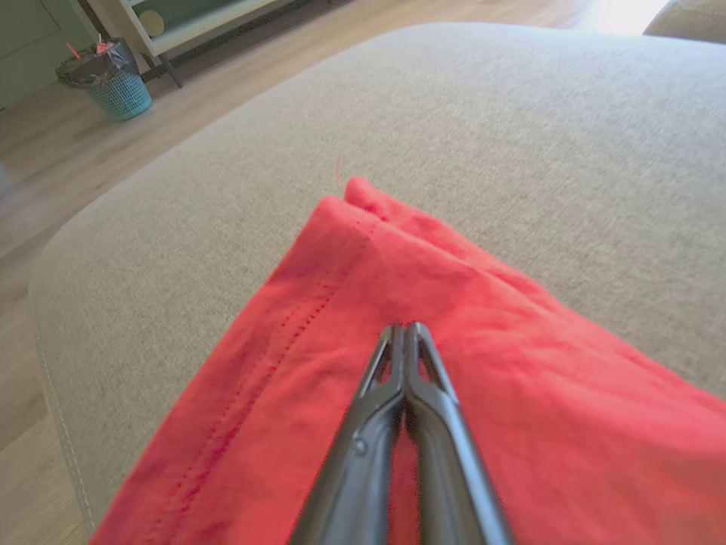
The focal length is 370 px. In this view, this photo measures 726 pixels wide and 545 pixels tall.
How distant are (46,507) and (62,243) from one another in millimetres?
535

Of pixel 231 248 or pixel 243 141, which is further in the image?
pixel 243 141

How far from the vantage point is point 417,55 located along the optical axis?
12.76 inches

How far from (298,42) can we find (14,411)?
172.3cm

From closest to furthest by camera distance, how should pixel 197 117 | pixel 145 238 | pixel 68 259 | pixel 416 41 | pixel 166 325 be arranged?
1. pixel 166 325
2. pixel 145 238
3. pixel 68 259
4. pixel 416 41
5. pixel 197 117

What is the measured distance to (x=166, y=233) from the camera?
9.81 inches

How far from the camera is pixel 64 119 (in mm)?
1983

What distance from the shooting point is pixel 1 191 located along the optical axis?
1.576m

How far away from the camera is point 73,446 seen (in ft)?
0.597

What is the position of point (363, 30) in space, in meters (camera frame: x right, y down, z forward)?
(0.005, -1.032, 1.671)

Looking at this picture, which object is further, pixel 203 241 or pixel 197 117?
pixel 197 117

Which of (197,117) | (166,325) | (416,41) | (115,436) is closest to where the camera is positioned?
(115,436)

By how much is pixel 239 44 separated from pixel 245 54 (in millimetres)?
221

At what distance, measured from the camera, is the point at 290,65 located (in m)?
1.609

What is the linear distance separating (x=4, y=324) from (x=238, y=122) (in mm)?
1046

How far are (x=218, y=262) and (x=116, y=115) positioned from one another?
73.21 inches

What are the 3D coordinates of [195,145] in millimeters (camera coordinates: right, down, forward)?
(-142, -107, 340)

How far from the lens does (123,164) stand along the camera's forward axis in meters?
1.403

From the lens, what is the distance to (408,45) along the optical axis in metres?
0.349

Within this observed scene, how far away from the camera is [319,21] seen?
194.0 centimetres

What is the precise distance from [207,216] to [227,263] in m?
0.059

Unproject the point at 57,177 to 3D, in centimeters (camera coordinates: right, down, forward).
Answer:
(-113.5, -35.1, 149.6)

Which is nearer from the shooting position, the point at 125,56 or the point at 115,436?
the point at 115,436
